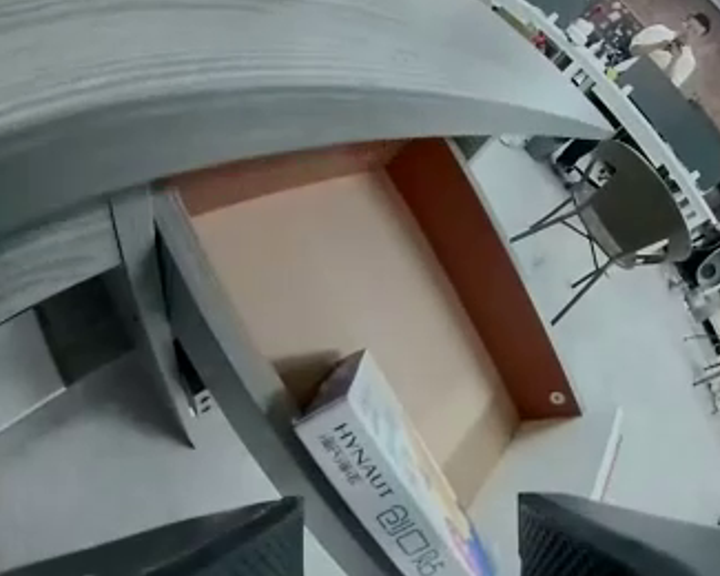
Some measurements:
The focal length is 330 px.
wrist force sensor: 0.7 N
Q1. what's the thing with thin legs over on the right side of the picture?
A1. it's a dark chair with thin legs.

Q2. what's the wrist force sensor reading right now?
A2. 0.7 N

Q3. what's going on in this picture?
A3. a gripper is over an open drawer under a grey wood-look surface, with a printed white box at the drawer's edge and a room with a chair and a person in the background.

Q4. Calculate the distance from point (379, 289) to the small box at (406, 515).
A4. Straight line: 14.4 centimetres.

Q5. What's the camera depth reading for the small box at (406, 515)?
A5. Around 9.2 centimetres.

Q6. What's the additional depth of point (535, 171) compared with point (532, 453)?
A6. Point (535, 171) is 192.1 centimetres farther back.

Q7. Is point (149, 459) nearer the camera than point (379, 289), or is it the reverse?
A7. Point (379, 289) is closest.

